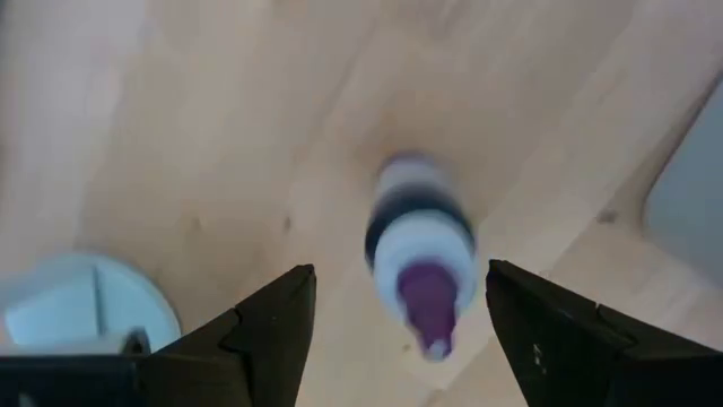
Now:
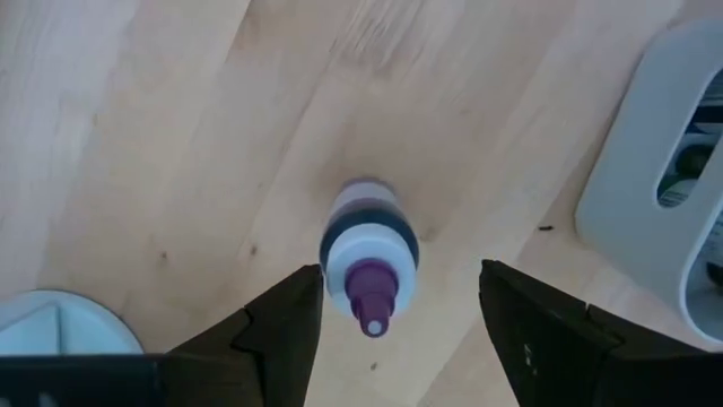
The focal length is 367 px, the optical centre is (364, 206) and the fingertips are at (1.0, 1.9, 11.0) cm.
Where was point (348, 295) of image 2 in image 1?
[404, 301]
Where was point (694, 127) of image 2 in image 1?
out of view
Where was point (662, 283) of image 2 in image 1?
out of view
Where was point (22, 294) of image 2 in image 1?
[61, 255]
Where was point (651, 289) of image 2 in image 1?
out of view
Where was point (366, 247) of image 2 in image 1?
[418, 242]
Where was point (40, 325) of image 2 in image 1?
[79, 286]
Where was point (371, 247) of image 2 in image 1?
[423, 242]
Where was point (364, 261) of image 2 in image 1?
[417, 260]
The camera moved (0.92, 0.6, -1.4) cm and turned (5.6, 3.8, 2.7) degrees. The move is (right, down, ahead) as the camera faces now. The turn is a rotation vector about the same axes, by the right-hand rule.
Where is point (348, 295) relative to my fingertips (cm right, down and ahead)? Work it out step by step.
Match in image 1: (404, 301)
Lens distortion: small
Without the rotation = (404, 301) rotated by (-5.6, -3.8, -2.7) degrees = (386, 338)
Shift in y = 338 - 295 = 43 px
Pixels from centre = 338 - 206 = 132 px
Depth = (focal length * move down - pixels from centre * move ahead) / shift = (367 * 0.6 - 132 * (-1.4)) / 43 = (220.2 - (-184.8)) / 43 = 405 / 43 = 9.4 cm
Right of the camera = (x - centre x) * depth / focal length = (348 - 364) * 9.4 / 367 = -0.4 cm
Down from the camera = (y - centre y) * depth / focal length = (295 - 206) * 9.4 / 367 = 2.3 cm
From the fingertips = (right, down, depth) - fingertips = (-0.4, 2.3, 9.4) - (1.0, 1.9, 11.0) = (-1.4, 0.4, -1.6) cm
Between the fingers? yes
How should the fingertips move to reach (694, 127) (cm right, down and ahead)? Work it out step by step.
Match in image 1: out of view, so can't triangulate
Depth by eye ~ 17.5 cm
Right of the camera ~ 15.9 cm
Down from the camera ~ -3.9 cm
From the fingertips = (right, down, depth) - fingertips = (15.9, -3.9, 17.5) - (1.0, 1.9, 11.0) = (14.9, -5.8, 6.5) cm
Between the fingers? no
